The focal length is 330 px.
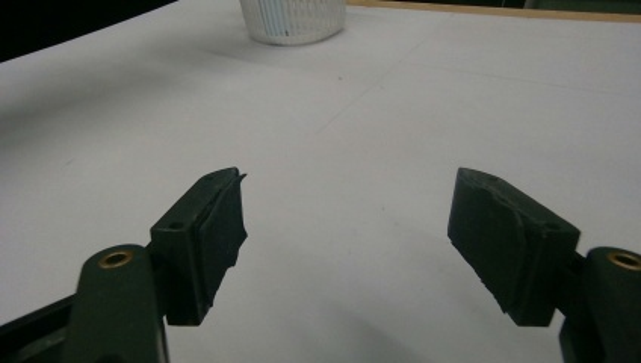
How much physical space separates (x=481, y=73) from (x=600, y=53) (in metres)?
0.102

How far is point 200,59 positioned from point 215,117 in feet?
0.480

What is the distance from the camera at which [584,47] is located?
0.288 m

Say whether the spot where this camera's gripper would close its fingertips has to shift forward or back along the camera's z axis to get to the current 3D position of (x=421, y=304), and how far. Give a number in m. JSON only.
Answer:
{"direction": "forward", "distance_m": 0.025}

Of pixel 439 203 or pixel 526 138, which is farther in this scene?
pixel 526 138

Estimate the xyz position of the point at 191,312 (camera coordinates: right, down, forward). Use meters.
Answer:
(-0.029, 0.029, 0.073)

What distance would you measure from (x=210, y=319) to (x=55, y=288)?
0.294ft

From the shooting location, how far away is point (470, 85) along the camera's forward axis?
263mm

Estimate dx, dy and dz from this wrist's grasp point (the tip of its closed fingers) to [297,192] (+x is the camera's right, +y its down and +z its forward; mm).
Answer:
(-22, 0, 83)

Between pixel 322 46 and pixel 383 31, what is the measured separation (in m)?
0.075

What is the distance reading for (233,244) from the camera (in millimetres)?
92

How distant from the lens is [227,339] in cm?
13.6

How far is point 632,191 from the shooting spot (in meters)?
0.169

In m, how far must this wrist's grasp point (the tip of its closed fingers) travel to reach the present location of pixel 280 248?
0.068

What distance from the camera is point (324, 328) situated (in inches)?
5.31

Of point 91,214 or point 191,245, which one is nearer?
point 191,245

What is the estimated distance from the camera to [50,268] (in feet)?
0.574

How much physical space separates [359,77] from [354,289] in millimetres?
206

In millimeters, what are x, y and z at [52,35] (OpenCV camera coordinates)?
(-470, -256, 572)

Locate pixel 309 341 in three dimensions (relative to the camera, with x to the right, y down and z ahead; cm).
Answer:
(-0.4, 6.4, 13.2)

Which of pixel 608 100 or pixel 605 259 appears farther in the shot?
pixel 608 100

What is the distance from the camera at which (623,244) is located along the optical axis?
0.147 meters

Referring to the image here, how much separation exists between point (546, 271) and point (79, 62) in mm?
529

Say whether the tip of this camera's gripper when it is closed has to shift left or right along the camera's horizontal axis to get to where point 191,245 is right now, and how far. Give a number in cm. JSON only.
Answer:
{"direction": "left", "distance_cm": 3.6}

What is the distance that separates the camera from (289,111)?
266mm

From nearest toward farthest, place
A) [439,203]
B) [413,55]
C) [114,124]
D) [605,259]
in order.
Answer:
[605,259] → [439,203] → [114,124] → [413,55]

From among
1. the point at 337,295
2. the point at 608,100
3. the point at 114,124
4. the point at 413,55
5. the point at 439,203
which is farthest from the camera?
the point at 413,55
